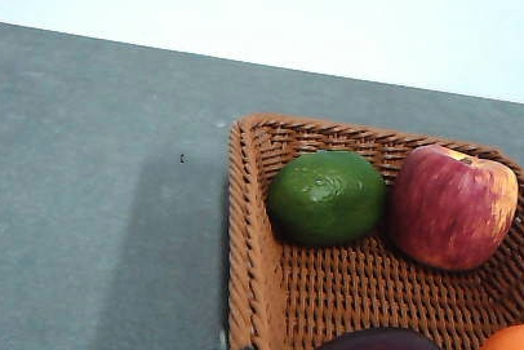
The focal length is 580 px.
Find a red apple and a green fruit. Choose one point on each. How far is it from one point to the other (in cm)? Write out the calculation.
Red apple: pixel (454, 199), depth: about 32.9 cm
Green fruit: pixel (325, 200), depth: about 33.5 cm
Offset in the image plane: about 7.1 cm
Depth offset = 33.5 - 32.9 = 0.6 cm
Total distance = sqrt(offset in the image plane^2 + depth offset^2) = sqrt(7.1^2 + 0.6^2) = 7.1 cm
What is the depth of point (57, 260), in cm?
33.7
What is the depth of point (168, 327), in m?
0.304
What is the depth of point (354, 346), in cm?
21.0
